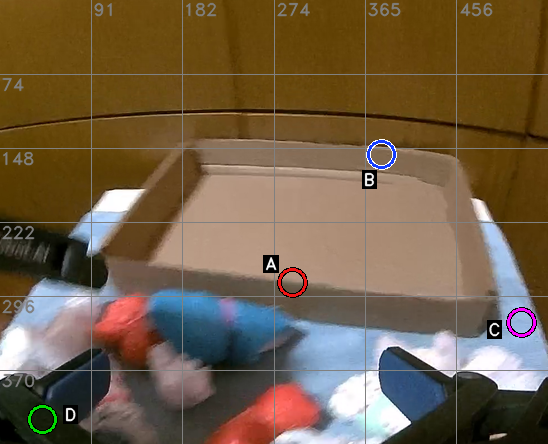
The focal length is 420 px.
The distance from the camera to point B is forty-seven centimetres.
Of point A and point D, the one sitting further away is point A.
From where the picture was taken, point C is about thirty-one centimetres away.
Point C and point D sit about thirty-six centimetres from each other.
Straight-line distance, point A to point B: twenty-four centimetres.
